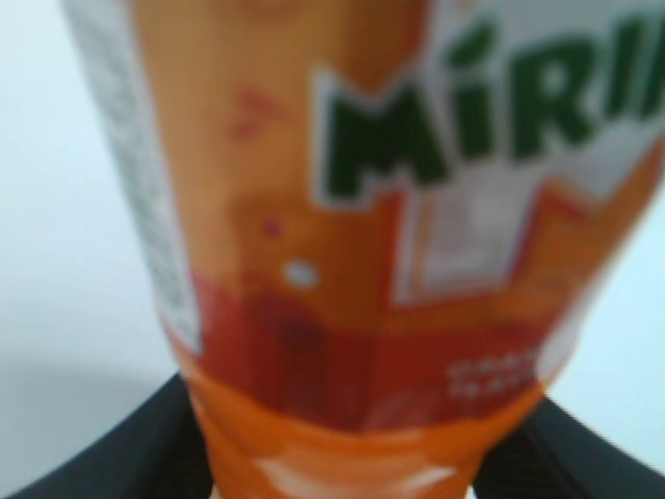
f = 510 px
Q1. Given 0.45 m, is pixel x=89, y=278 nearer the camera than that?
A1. yep

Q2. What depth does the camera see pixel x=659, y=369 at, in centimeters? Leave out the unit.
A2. 17.1

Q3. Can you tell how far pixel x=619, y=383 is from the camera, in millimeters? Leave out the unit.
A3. 168

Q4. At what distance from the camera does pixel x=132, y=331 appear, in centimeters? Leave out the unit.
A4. 17.7

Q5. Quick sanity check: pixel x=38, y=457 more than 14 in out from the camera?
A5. nope

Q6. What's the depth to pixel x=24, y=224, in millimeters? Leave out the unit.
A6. 216

